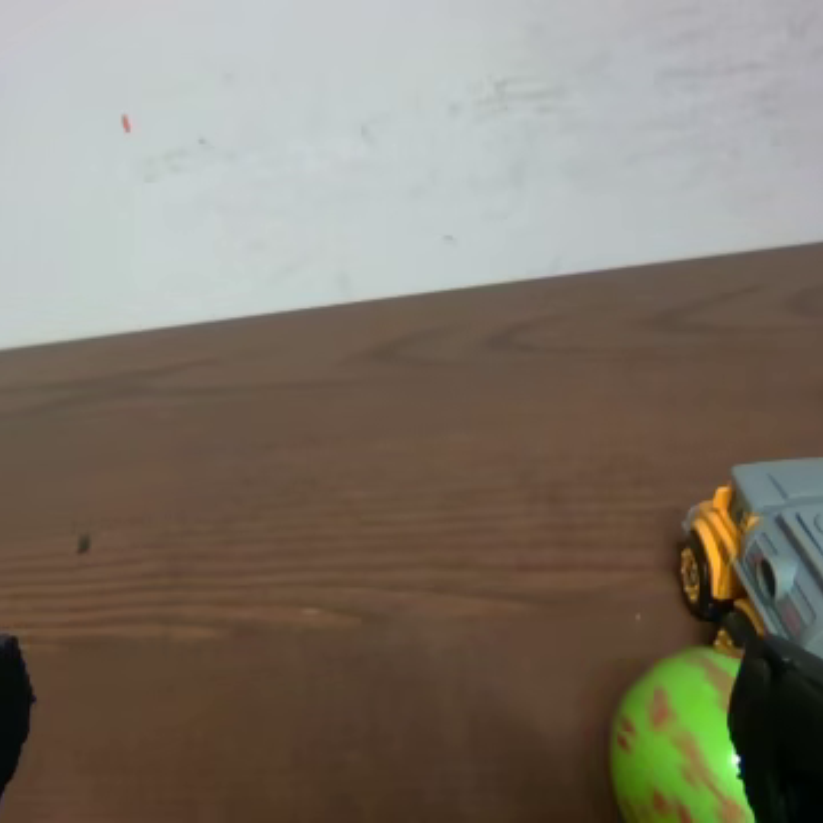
<question>Using only one horizontal arrow key, which one, right or left, walks a crosshair from the grey-and-yellow toy truck at column 805, row 572 onto the green ball at column 673, row 755?</question>
<answer>Left.</answer>
<question>To slide the green ball at column 673, row 755 toward the centre of the photo, which side of it should I push, left or right?</question>
<answer>Right.</answer>
<question>If the photo is trimmed a little at a time from the top, which of the green ball at column 673, row 755 or the grey-and-yellow toy truck at column 805, row 572 gets cut off first?</question>
<answer>The grey-and-yellow toy truck.</answer>
<question>Which image direction, left or right, takes a centred tool toward the grey-and-yellow toy truck at column 805, row 572?</question>
<answer>Right.</answer>
